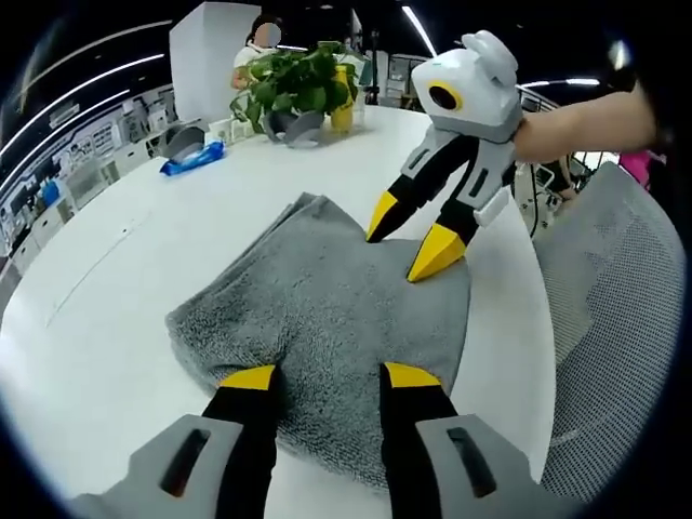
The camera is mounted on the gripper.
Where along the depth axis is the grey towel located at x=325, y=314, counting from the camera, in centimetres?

13.7

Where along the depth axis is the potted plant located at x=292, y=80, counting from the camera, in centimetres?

42.5

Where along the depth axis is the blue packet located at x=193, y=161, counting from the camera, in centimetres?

42.3

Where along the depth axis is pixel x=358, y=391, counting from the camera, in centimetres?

10.4

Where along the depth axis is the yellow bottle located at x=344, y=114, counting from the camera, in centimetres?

53.4

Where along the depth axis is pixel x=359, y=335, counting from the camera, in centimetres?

12.9

